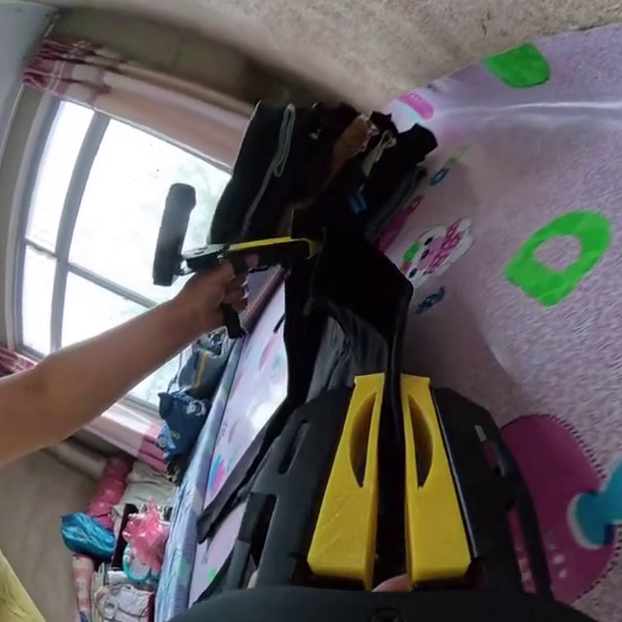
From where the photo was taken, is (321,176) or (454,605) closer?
(454,605)

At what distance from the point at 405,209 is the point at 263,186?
0.869ft

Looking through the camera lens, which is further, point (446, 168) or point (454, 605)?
point (446, 168)

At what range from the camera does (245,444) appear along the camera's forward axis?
0.83m

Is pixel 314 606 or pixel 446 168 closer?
pixel 314 606

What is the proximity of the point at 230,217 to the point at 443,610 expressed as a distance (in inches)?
22.80

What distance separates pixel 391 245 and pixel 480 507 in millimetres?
526

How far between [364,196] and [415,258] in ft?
0.62

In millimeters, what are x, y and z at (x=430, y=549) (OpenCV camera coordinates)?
(23, 49, 49)

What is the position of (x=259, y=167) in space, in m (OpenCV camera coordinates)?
(-0.088, -0.229, 0.491)

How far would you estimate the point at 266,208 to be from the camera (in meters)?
0.53

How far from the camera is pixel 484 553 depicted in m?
0.04

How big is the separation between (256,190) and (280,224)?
7.2 centimetres

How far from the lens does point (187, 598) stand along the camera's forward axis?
72.3 centimetres

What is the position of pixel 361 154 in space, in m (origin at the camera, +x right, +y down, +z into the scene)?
(0.074, -0.272, 0.514)

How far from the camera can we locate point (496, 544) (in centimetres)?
4.5

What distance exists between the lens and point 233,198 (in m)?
0.53

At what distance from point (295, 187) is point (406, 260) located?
0.22 m

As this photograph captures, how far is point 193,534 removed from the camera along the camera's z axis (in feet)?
3.01

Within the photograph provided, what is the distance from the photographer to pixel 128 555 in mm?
1513

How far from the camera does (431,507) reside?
5.8cm
